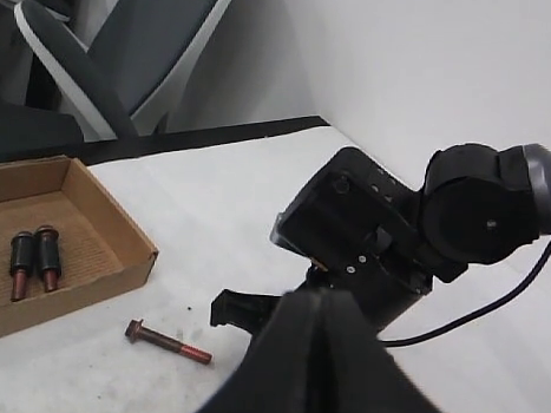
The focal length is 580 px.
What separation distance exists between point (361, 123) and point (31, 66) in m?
1.056

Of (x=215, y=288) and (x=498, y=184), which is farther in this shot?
(x=215, y=288)

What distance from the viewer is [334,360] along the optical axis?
90 mm

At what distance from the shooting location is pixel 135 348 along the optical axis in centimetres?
49.6

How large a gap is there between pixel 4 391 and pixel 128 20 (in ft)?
2.594

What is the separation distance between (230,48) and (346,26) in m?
0.291

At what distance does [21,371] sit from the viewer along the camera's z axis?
450mm

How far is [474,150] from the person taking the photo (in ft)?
1.188

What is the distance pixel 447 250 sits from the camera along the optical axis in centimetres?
36.4

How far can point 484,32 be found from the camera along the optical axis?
2.427ft

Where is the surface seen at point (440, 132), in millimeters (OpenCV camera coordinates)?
(240, -107, 830)

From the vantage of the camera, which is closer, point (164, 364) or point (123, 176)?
point (164, 364)

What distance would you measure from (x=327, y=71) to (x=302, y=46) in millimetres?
68

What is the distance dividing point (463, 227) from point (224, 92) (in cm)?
86.4

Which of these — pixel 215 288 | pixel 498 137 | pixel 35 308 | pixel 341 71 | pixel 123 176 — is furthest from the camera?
pixel 341 71

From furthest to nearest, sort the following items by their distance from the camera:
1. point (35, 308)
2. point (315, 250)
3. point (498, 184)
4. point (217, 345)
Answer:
point (217, 345), point (35, 308), point (315, 250), point (498, 184)

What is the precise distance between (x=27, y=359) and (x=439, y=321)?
0.418 metres

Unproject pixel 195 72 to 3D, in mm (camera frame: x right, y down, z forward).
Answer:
(-165, -277, 1206)

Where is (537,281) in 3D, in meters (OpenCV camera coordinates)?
(0.358, 0.102, 0.785)

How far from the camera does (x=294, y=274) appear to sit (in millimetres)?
639

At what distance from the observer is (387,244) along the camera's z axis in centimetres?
38.5

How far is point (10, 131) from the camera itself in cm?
117.6

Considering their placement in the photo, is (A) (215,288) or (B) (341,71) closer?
(A) (215,288)
